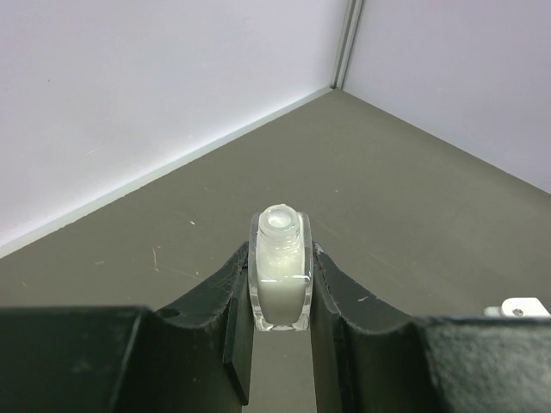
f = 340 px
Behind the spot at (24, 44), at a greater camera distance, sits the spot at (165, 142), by 0.22 meters.
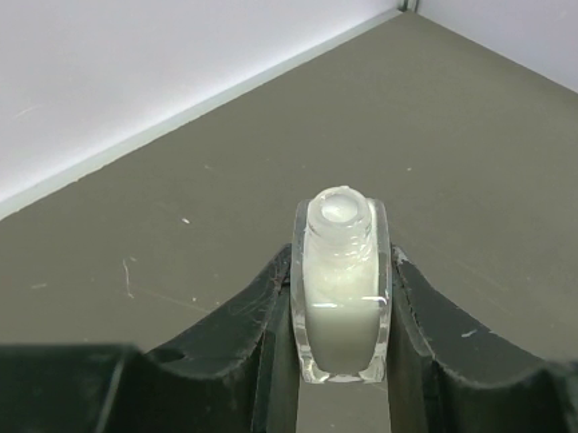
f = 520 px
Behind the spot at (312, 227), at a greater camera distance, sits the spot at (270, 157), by 0.49 meters.
